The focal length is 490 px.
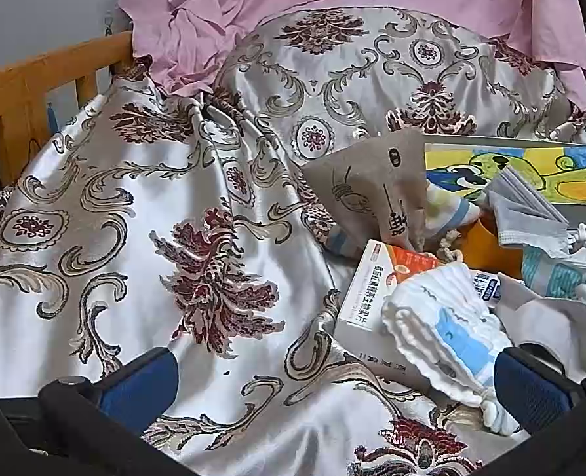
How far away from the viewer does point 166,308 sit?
0.338m

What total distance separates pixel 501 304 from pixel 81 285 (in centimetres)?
32.7

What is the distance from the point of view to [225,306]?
1.252 feet

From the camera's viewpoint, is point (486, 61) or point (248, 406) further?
point (486, 61)

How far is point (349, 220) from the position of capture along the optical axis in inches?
17.11

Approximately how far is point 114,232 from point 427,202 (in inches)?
10.85

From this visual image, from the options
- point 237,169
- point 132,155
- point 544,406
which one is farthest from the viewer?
point 237,169

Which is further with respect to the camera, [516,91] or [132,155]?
[516,91]

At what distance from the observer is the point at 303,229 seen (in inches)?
19.20

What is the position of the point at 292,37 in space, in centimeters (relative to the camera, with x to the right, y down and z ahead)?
(-0.7, -37.2, 86.0)

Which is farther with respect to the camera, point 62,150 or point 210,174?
point 62,150

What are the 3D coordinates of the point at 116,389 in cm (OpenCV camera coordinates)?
(-4.3, 3.6, 10.9)

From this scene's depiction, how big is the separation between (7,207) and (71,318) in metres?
0.163

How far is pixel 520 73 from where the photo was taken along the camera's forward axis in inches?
31.46

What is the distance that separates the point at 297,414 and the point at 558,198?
1.693 feet

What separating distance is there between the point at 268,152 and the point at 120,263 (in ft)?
1.065

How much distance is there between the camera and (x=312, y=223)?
1.749 ft

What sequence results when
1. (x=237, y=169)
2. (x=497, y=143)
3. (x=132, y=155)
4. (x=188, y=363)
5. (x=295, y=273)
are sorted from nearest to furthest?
1. (x=188, y=363)
2. (x=295, y=273)
3. (x=132, y=155)
4. (x=237, y=169)
5. (x=497, y=143)

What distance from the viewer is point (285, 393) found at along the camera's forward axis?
0.290 m

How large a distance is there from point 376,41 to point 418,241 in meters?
0.529

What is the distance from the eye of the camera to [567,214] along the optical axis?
508 mm

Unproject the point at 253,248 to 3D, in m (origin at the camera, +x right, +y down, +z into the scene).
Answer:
(-0.038, 0.010, 0.471)

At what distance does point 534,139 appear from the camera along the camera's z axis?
784 millimetres
